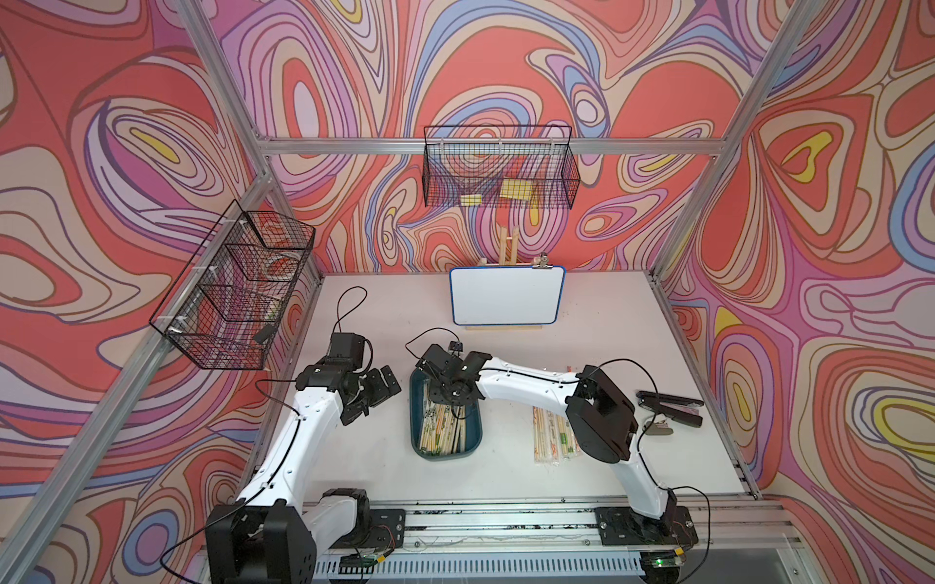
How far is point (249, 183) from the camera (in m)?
0.904
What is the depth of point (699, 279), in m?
1.051
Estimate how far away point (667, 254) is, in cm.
118.4
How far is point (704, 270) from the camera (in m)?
1.016
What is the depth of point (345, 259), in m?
1.219
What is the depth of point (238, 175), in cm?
86.5
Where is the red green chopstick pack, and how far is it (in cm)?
(540, 417), 90.2 cm
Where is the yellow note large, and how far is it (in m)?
(511, 188), 0.911 m
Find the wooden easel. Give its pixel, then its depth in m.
(512, 260), 0.913 m
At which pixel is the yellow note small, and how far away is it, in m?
(475, 200), 0.843 m
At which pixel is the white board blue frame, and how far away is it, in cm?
(495, 295), 96.4 cm
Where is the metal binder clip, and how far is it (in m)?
(542, 262), 0.885 m
